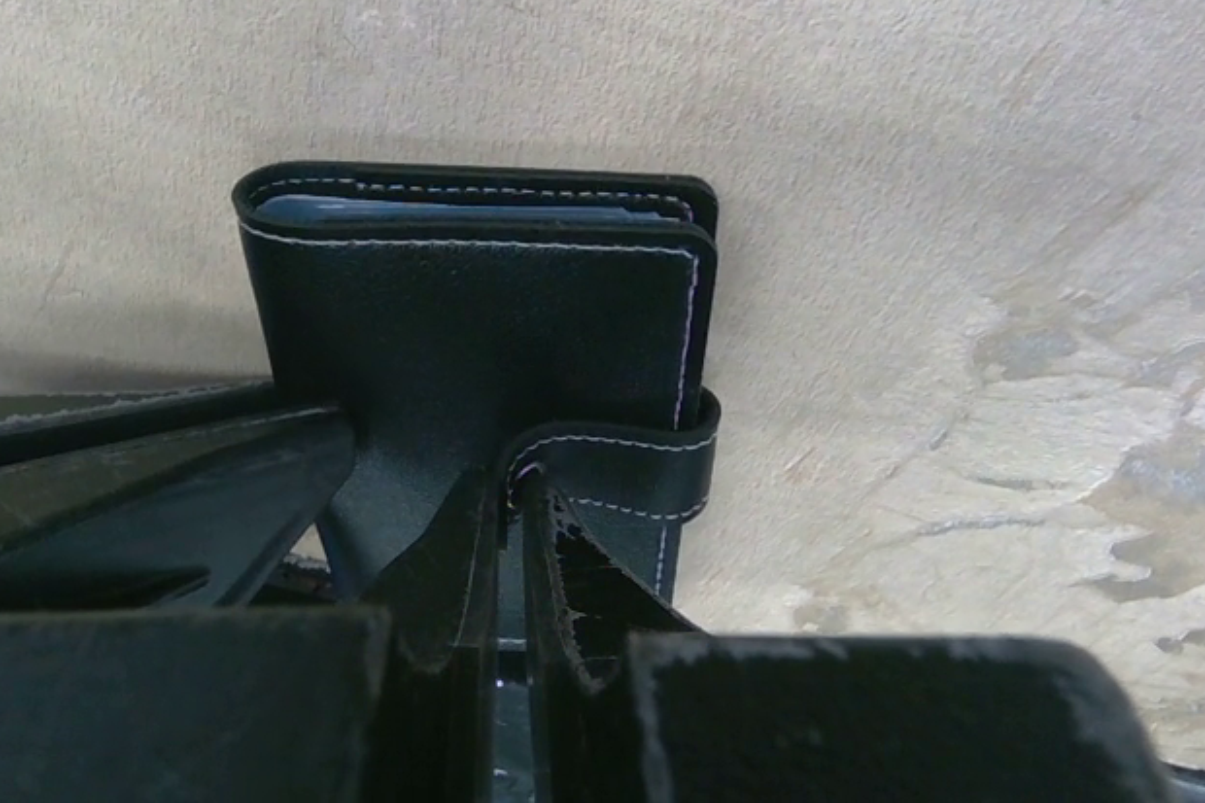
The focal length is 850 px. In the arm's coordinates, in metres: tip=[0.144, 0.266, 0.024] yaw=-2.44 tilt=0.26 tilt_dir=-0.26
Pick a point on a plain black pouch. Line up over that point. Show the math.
Plain black pouch: pixel (484, 296)
Spot straight below the gripper: (534, 416)
Error right in the image ≈ -0.007 m
Error up in the image ≈ 0.033 m
Image right, in the arm's axes = (cos(yaw), sin(yaw)) = (cos(-2.44), sin(-2.44)) = (-0.764, -0.645)
Image up, in the arm's axes = (-sin(yaw), cos(yaw)) = (0.645, -0.764)
Move = error right × image right + error up × image up = -0.007 × (-0.764, -0.645) + 0.033 × (0.645, -0.764) = (0.027, -0.021) m
New position = tip + move = (0.144, 0.266) + (0.027, -0.021) = (0.171, 0.245) m
Distance to move = √(0.027² + (-0.021)²) = 0.034 m
Lined up to begin with (within 0.02 m)? 0.034 ≥ 0.02, so no
